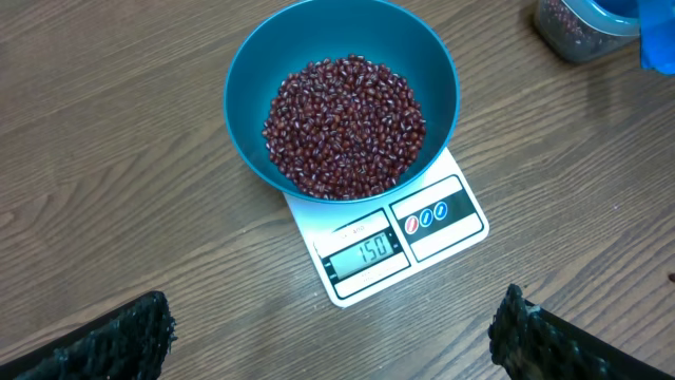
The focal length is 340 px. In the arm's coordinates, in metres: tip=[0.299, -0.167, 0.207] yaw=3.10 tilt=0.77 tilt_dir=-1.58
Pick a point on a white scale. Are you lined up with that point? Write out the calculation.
White scale: pixel (375, 239)
Going straight down, the gripper lands at: (343, 306)
Error right in the picture ≈ 0.028 m
Error up in the picture ≈ 0.055 m
Picture right, in the arm's axes = (cos(yaw), sin(yaw)) = (cos(3.10), sin(3.10)) = (-0.999, 0.042)
Picture up, in the arm's axes = (-sin(yaw), cos(yaw)) = (-0.042, -0.999)
Move = error right × picture right + error up × picture up = 0.028 × (-0.999, 0.042) + 0.055 × (-0.042, -0.999) = (-0.030, -0.054) m
Goal = tip + move = (0.299, -0.167) + (-0.030, -0.054) = (0.269, -0.221) m
Distance to move = √((-0.030)² + (-0.054)²) = 0.062 m
Lined up (within 0.02 m)? 0.062 ≥ 0.02, so no
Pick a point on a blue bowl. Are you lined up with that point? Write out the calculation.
Blue bowl: pixel (320, 30)
Going straight down, the gripper lands at: (343, 306)
Error right in the picture ≈ -0.019 m
Error up in the picture ≈ 0.219 m
Picture right, in the arm's axes = (cos(yaw), sin(yaw)) = (cos(3.10), sin(3.10)) = (-0.999, 0.042)
Picture up, in the arm's axes = (-sin(yaw), cos(yaw)) = (-0.042, -0.999)
Move = error right × picture right + error up × picture up = -0.019 × (-0.999, 0.042) + 0.219 × (-0.042, -0.999) = (0.010, -0.220) m
Goal = tip + move = (0.299, -0.167) + (0.010, -0.220) = (0.309, -0.387) m
Distance to move = √(0.010² + (-0.220)²) = 0.220 m
Lined up (within 0.02 m)? 0.220 ≥ 0.02, so no
